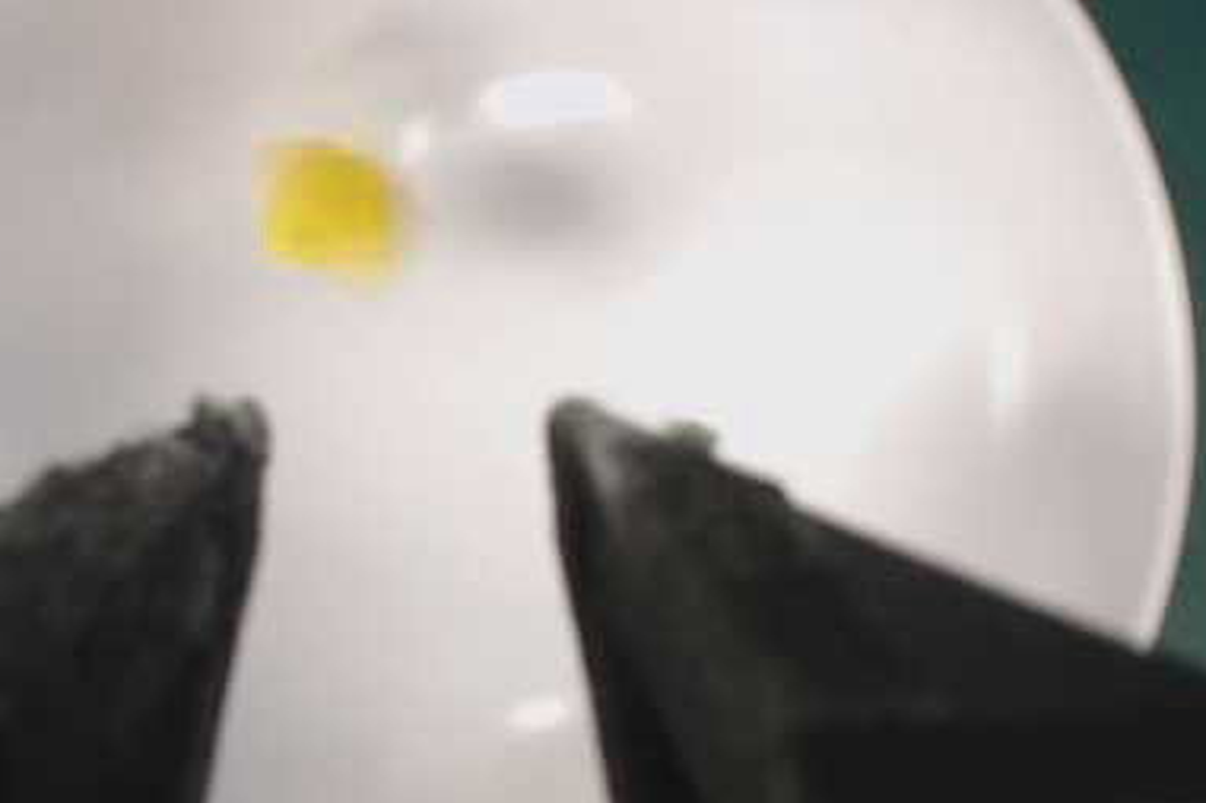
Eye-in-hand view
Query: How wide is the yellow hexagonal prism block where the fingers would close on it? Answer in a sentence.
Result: The estimated width of the yellow hexagonal prism block is 0.018 m.
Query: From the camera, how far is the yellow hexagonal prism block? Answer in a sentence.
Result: The depth of the yellow hexagonal prism block is 0.266 m.
